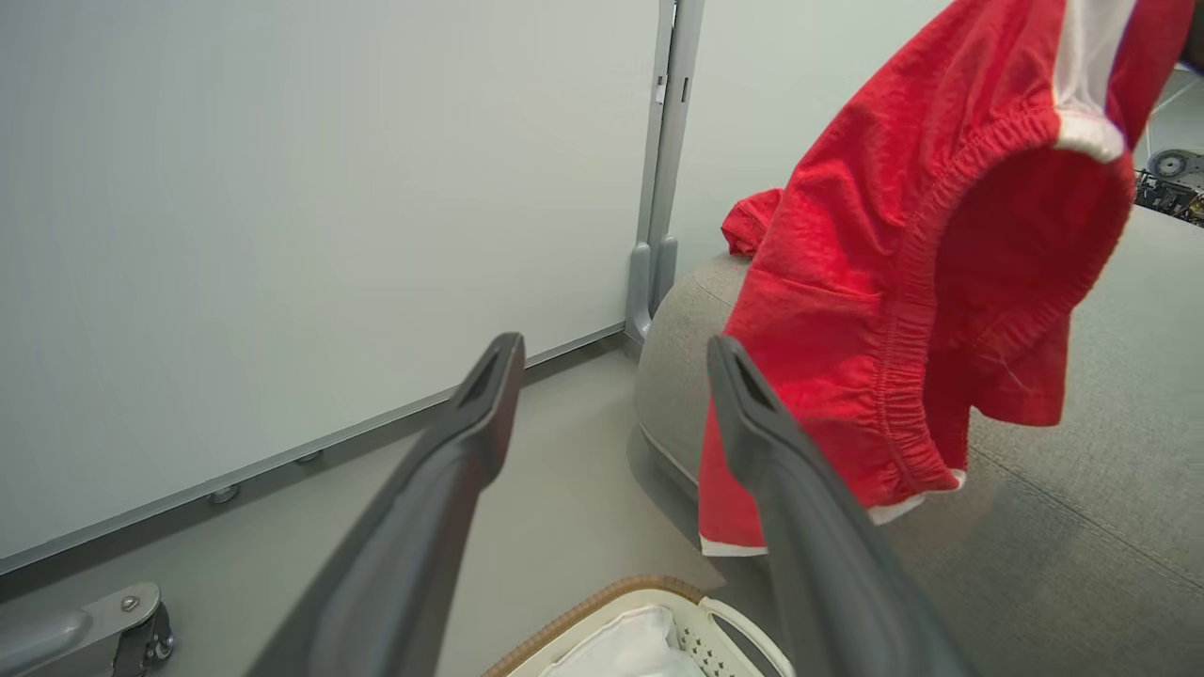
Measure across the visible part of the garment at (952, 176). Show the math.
Real span ≈ 12.3 cm
Edge pixels: (866, 85), (1074, 305)
Span in pixels = √((1074 - 866)² + (305 - 85)²) = 303 px
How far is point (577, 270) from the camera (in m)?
0.742
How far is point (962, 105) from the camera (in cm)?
16.2
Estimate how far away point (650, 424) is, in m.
0.579
